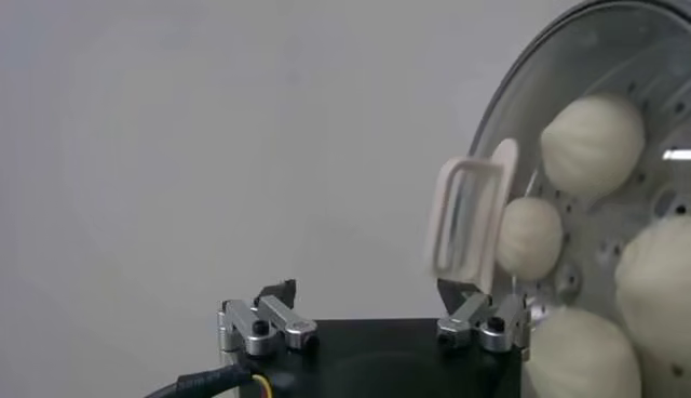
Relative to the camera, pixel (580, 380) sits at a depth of 22 centimeters.
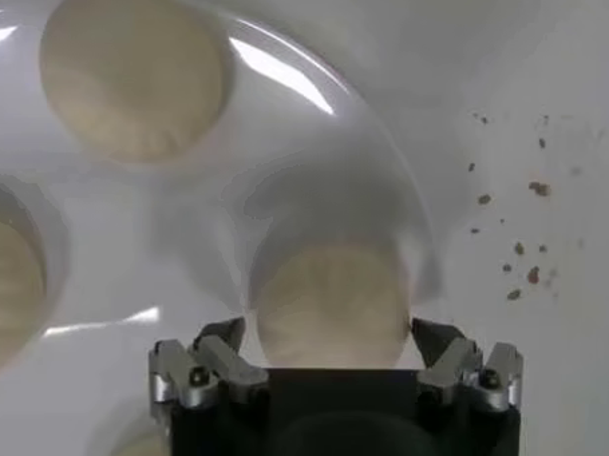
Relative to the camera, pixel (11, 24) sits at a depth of 20 centimeters.
